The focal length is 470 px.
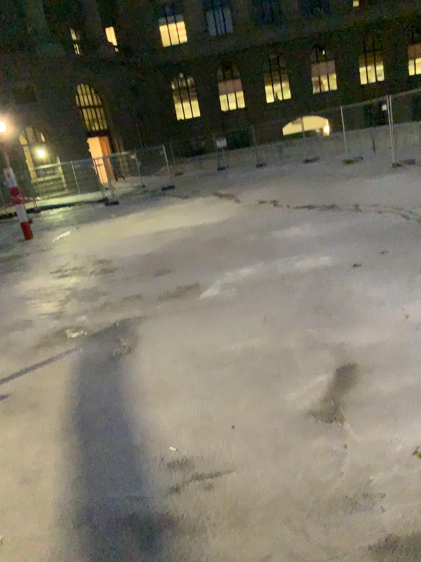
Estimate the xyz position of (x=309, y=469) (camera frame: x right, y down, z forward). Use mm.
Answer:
(507, 991, 2377)

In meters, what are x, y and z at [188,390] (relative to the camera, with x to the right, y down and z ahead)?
(-0.15, 0.82, 3.32)

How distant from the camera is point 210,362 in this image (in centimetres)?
371

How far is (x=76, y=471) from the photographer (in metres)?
2.68

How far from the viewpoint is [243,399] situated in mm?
3098

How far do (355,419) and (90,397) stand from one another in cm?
189

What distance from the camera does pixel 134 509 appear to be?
2354 millimetres

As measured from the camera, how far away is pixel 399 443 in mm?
2418

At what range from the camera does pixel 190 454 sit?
2.65m

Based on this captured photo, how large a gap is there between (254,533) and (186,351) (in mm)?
1984

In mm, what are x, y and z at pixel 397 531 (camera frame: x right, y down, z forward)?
(791, 1080, 1971)

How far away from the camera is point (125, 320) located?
4.97m

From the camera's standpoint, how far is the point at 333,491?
87.5 inches

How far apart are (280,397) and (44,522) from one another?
5.05ft

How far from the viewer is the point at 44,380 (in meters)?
3.88

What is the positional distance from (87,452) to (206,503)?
90cm
